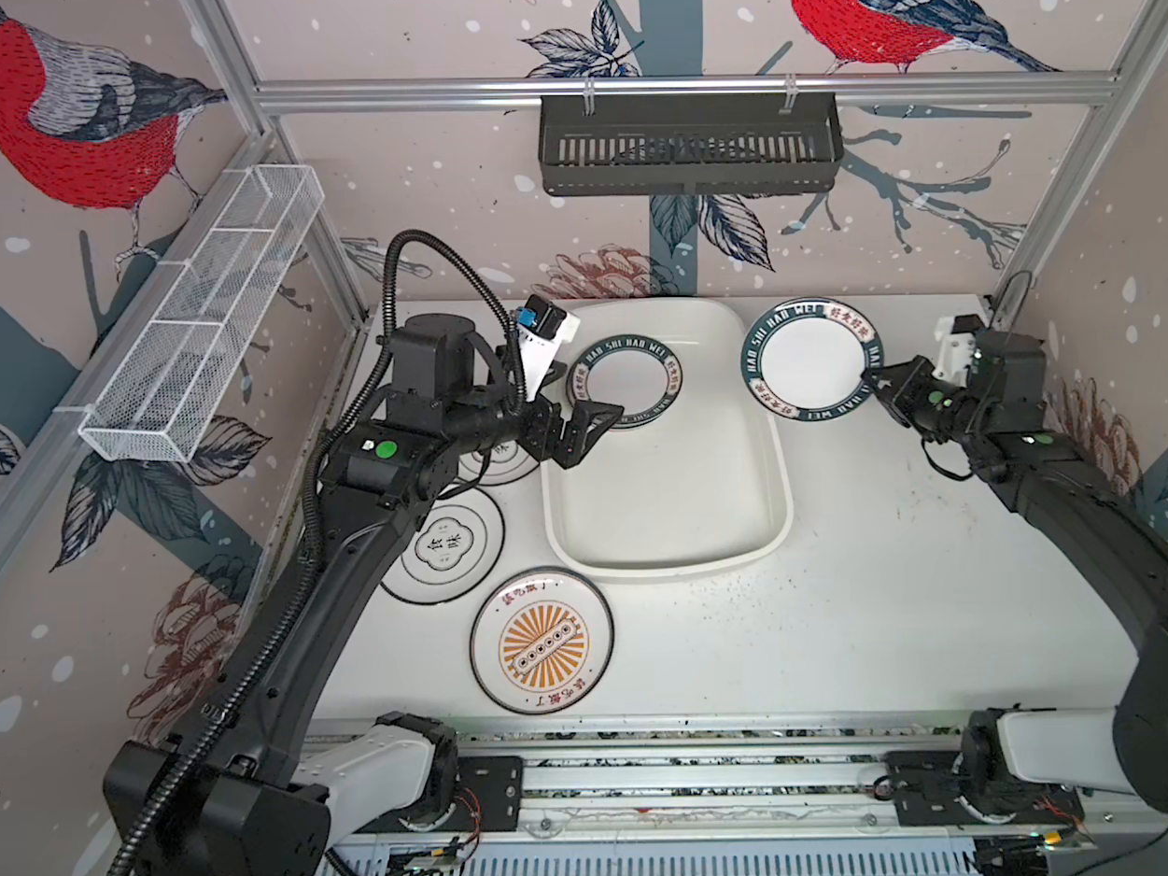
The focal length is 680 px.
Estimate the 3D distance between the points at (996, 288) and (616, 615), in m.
0.906
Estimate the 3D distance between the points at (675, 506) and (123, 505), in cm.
65.2
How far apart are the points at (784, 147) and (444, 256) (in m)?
0.557
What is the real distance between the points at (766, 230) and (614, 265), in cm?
27.4
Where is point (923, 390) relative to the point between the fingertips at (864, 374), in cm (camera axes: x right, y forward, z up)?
3.3, -10.5, -1.7
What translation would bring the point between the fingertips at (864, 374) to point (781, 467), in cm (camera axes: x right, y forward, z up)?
-9.4, 5.6, -12.7
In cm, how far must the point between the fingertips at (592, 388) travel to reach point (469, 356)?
18.4
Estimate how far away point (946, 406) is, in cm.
72.6
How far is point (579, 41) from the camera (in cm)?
92.9
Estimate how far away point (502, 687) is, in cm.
82.3
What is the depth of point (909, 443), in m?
1.031
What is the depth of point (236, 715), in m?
0.398
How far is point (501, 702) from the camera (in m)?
0.801
